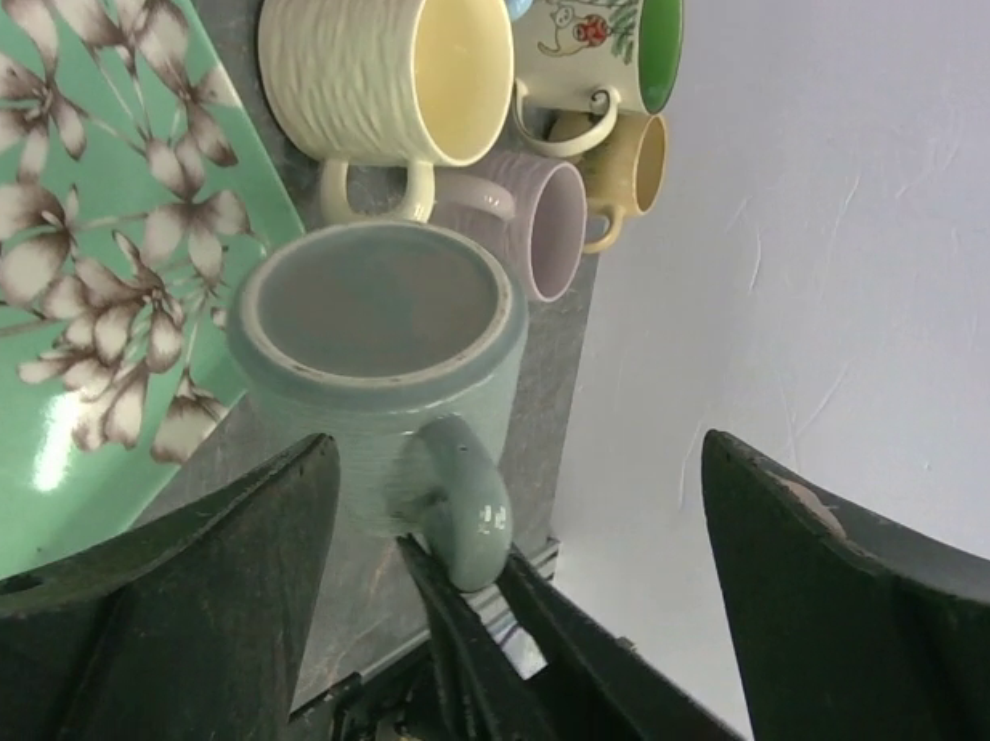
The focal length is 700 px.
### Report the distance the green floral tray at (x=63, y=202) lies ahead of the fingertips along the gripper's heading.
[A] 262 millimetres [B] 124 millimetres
B

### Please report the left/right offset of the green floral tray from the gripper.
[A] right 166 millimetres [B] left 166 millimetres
B

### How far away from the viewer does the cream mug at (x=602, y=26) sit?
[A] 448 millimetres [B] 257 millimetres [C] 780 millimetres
A

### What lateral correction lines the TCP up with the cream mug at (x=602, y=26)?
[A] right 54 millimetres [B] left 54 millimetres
A

